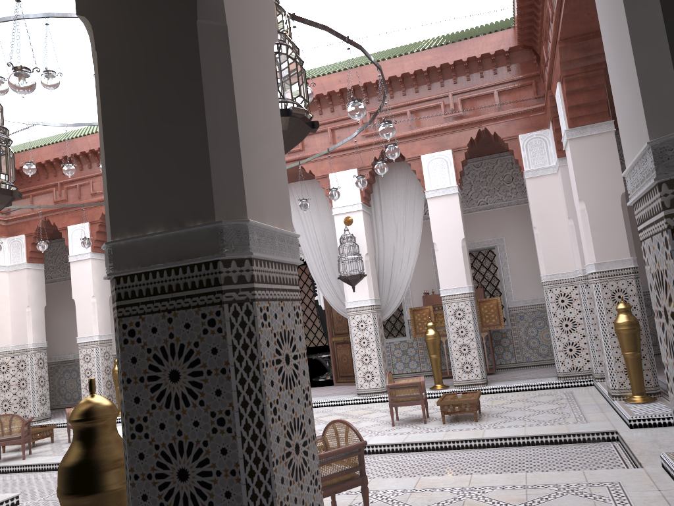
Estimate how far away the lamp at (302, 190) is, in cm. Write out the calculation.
Edge pixels: (301, 166), (304, 211)
Actual size ≈ 32.5 cm
Size in the image = √((304 - 301)² + (211 - 166)²) = 45 px
Focal length ≈ 580 px
Distance = focal length · actual size / size in the image = 580 · 32.5 / 45 = 418.9 cm
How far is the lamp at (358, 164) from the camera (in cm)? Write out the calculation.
Edge pixels: (353, 138), (362, 189)
Actual size ≈ 32.7 cm
Size in the image = √((362 - 353)² + (189 - 138)²) = 52 px
Distance = focal length · actual size / size in the image = 580 · 32.7 / 52 = 364.7 cm
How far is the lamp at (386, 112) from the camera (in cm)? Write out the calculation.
Edge pixels: (377, 74), (391, 140)
Actual size ≈ 31.0 cm
Size in the image = √((391 - 377)² + (140 - 74)²) = 67 px
Distance = focal length · actual size / size in the image = 580 · 31.0 / 67 = 268.4 cm
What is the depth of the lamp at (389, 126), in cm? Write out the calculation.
Edge pixels: (385, 99), (397, 158)
Actual size ≈ 31.8 cm
Size in the image = √((397 - 385)² + (158 - 99)²) = 60 px
Distance = focal length · actual size / size in the image = 580 · 31.8 / 60 = 307.4 cm
